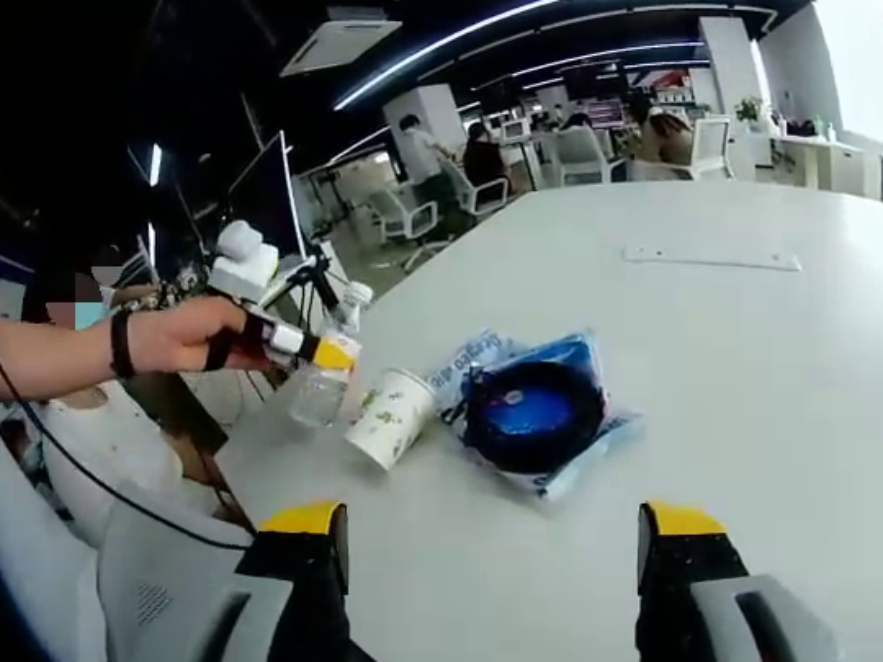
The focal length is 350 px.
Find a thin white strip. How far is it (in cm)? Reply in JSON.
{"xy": [375, 80], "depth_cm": 375.1}
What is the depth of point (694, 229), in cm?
51.0
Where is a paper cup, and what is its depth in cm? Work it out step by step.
Location: (399, 404)
Edge pixels: (367, 396), (417, 435)
Size in the image = √((417 − 367)² + (435 − 396)²) = 63 px
True size ≈ 5.7 cm
Distance = focal length × true size / size in the image = 350 × 5.7 / 63 = 31.7 cm
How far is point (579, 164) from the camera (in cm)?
232.9
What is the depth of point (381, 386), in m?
0.301
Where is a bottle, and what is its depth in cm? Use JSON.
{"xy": [321, 388], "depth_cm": 32.6}
